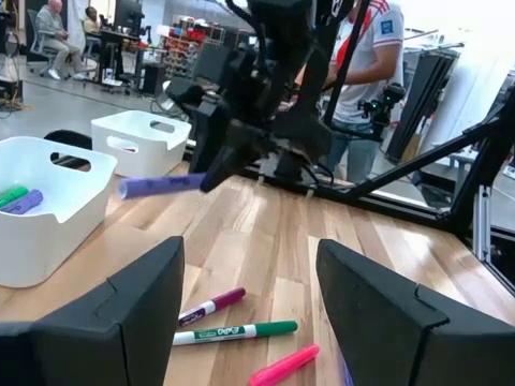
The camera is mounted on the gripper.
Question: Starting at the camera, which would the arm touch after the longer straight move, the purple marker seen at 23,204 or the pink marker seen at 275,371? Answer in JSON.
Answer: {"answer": "the purple marker"}

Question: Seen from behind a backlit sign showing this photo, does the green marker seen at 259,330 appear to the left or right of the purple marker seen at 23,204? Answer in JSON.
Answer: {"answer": "left"}

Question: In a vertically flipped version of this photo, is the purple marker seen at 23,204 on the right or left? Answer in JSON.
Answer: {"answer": "left"}

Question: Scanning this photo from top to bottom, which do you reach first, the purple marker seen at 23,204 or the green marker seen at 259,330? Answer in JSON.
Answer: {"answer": "the purple marker"}

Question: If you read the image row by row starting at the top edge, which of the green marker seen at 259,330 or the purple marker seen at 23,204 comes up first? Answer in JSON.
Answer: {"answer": "the purple marker"}

